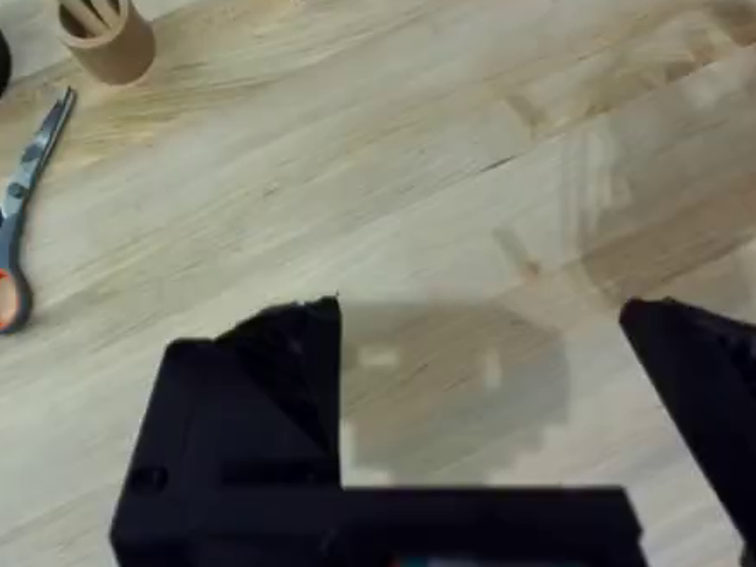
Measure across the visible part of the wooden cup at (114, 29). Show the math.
Real size ≈ 5.7 cm
Edges: (78, 60), (137, 10)
Apparent size = √((137 − 78)² + (60 − 10)²) = 77 px
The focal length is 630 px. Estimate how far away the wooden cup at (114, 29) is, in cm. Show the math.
Depth = focal length × real size / apparent size = 630 × 5.7 / 77 = 46.6 cm
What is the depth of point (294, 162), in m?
0.486
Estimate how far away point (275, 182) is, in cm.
48.3
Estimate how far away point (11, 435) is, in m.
0.456
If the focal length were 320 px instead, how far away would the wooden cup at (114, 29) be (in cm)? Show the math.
Depth = focal length × real size / apparent size = 320 × 5.7 / 77 = 23.7 cm
